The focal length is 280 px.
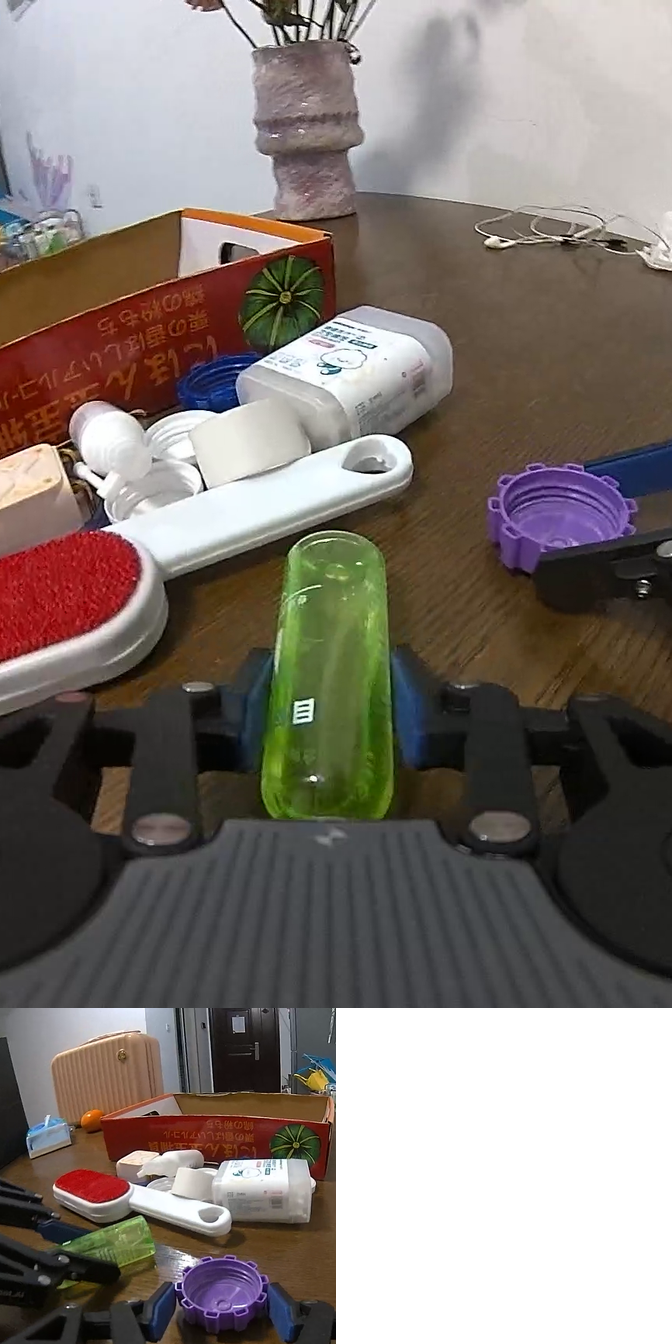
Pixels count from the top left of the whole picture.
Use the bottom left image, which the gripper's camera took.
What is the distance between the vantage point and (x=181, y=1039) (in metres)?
3.660

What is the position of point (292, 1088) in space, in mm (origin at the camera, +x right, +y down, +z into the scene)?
(1387, -1071, 2952)

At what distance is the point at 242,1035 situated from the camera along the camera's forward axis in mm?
4278

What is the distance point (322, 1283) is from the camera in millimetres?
157

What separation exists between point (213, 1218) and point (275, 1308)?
127 millimetres

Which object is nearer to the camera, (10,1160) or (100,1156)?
(100,1156)

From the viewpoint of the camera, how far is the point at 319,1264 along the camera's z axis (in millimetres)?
174

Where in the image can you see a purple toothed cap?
(221,1289)

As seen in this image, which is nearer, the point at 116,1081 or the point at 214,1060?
the point at 116,1081

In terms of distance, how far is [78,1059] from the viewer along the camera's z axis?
70.7 cm

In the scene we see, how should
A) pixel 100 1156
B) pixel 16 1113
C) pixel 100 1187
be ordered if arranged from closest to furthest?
pixel 100 1187
pixel 100 1156
pixel 16 1113

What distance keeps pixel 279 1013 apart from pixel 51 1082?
3628 millimetres

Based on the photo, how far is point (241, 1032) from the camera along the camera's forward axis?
426.2 centimetres

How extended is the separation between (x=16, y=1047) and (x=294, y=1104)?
14.085 feet

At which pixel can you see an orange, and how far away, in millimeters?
(91, 1119), 682 millimeters

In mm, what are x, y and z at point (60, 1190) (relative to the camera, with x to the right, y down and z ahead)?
(-126, 13, 310)

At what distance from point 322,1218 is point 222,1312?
158 mm

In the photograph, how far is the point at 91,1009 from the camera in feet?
9.174

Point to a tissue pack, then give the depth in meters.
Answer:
[46,1136], 0.588 meters

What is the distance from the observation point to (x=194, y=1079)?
4163 millimetres
